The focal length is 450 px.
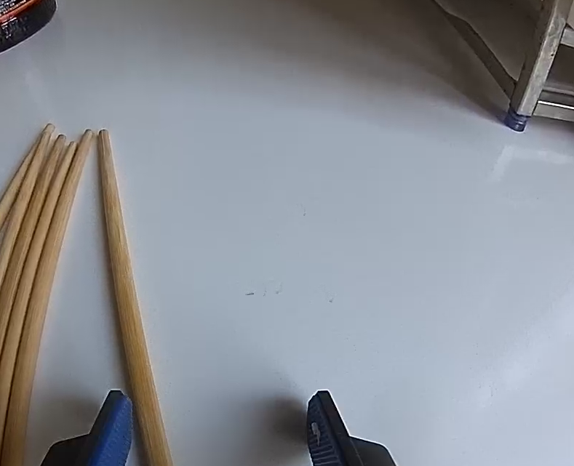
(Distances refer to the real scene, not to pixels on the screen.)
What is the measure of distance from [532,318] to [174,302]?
5.06 inches

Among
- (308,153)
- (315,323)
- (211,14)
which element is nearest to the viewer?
(315,323)

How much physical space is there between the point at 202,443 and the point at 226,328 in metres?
0.037

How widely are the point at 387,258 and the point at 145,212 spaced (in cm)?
9.2

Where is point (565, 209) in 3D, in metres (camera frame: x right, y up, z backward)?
(0.131, 0.016, -0.180)

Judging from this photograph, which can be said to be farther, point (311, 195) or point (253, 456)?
point (311, 195)

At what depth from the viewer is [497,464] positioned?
11.4 centimetres

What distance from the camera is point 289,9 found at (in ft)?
0.925

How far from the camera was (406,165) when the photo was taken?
0.188m

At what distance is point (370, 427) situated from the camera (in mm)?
121

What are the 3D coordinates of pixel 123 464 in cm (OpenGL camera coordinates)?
(-4.1, -5.9, -9.9)

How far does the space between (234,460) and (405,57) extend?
0.761 ft

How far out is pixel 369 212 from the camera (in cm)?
17.1

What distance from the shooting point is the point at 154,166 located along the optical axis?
0.183 meters

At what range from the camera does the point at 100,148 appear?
0.616ft

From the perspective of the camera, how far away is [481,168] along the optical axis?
191mm

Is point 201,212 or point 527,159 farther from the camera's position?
point 527,159
